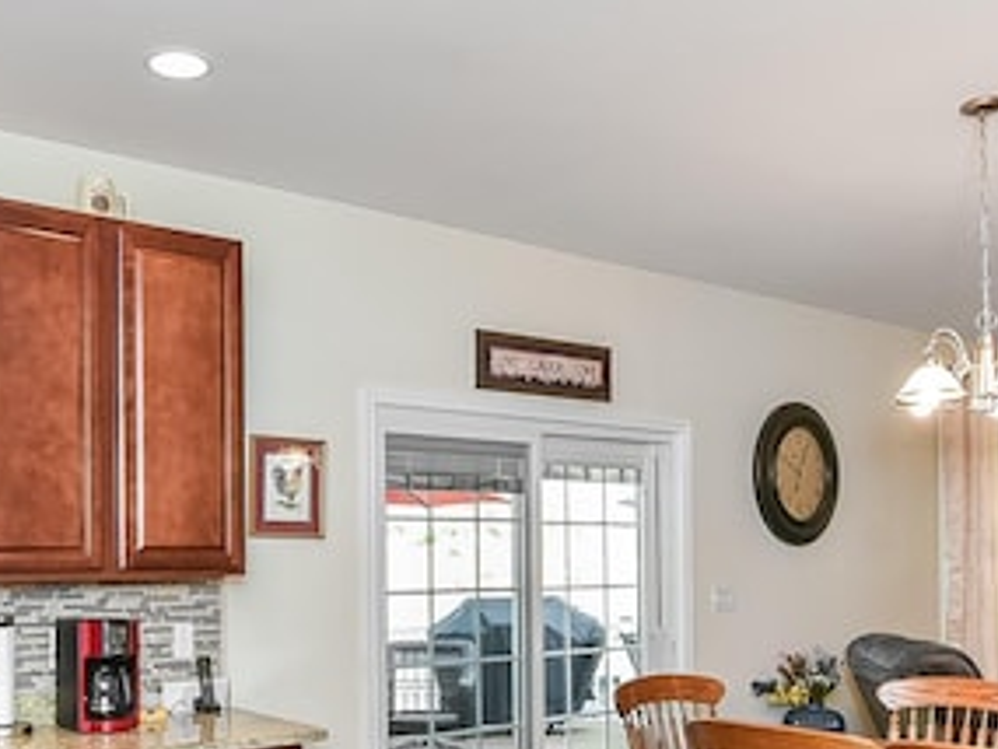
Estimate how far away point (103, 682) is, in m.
3.361
